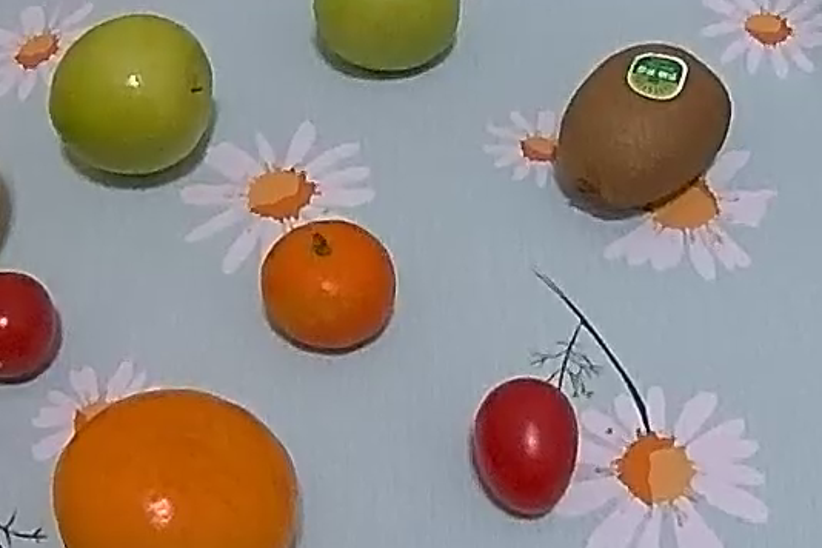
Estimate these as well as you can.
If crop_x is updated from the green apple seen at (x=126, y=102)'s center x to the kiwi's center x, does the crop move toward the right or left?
right

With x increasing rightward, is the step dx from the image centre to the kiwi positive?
yes

